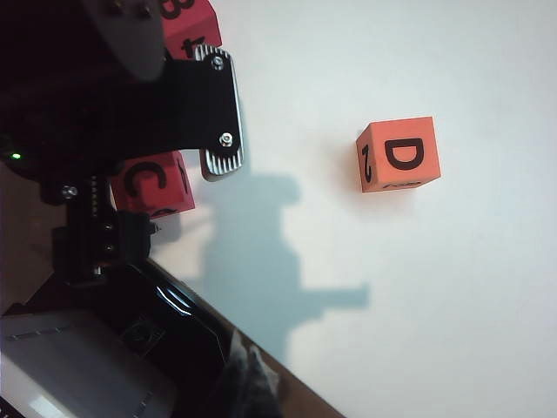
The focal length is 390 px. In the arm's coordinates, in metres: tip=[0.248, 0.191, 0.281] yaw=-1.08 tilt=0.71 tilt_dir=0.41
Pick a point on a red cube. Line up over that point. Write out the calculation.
Red cube: pixel (149, 184)
Where the gripper would land: (257, 295)
Gap right in the picture ≈ -0.085 m
Gap up in the picture ≈ 0.085 m
Picture right, in the arm's axes = (cos(yaw), sin(yaw)) = (cos(-1.08), sin(-1.08)) = (0.471, -0.882)
Picture up, in the arm's axes = (-sin(yaw), cos(yaw)) = (0.882, 0.471)
Move = gap right × picture right + gap up × picture up = -0.085 × (0.471, -0.882) + 0.085 × (0.882, 0.471) = (0.035, 0.115) m
Target = tip + move = (0.248, 0.191) + (0.035, 0.115) = (0.283, 0.306) m
Length of the move = √(0.035² + 0.115²) = 0.120 m
Lined up to begin with (within 0.02 m)? 0.120 ≥ 0.02, so no
